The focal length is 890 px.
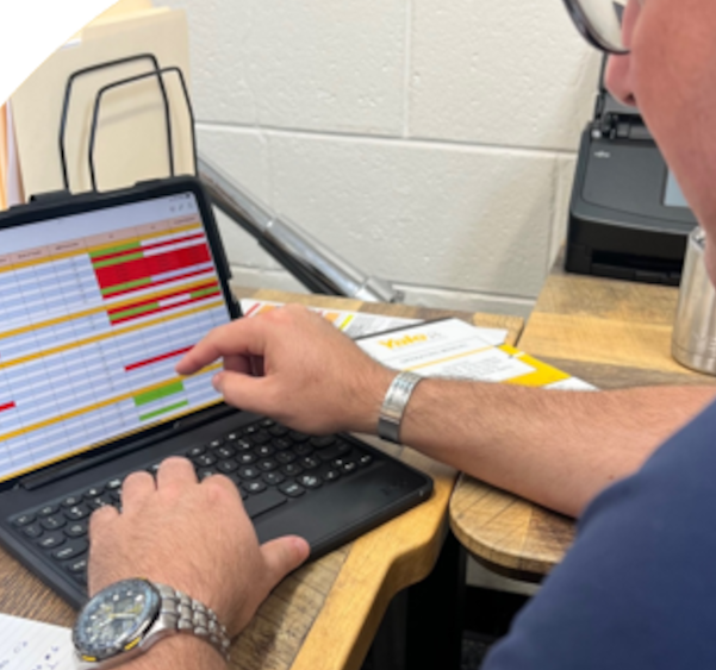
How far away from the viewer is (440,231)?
5.37ft

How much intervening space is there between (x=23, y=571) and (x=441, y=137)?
113cm

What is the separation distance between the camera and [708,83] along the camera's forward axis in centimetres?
43

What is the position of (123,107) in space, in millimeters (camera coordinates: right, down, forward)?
(-273, -264, 1062)

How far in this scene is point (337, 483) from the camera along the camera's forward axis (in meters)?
0.74

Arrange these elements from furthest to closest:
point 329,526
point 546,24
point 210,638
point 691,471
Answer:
1. point 546,24
2. point 329,526
3. point 210,638
4. point 691,471

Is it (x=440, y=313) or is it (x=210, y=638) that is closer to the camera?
(x=210, y=638)

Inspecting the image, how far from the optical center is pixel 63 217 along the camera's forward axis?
78 centimetres

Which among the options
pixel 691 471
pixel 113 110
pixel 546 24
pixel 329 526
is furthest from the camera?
pixel 546 24

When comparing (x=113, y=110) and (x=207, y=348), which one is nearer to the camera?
(x=207, y=348)

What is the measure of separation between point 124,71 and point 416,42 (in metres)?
0.63

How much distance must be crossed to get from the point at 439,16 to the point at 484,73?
4.7 inches

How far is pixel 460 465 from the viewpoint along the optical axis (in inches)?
29.8

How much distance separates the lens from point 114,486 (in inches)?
28.6

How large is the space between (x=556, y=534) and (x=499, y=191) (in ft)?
3.23

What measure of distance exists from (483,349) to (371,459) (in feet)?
0.84

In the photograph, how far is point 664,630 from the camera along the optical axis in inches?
11.0

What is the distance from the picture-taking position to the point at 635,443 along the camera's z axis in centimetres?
73

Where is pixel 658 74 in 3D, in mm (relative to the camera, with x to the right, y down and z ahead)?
(155, -135, 467)

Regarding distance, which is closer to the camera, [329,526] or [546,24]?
[329,526]

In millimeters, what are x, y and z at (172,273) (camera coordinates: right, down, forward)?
(-173, -57, 842)

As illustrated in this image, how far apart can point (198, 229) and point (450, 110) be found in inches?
31.8

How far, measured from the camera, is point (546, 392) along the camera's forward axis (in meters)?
0.80
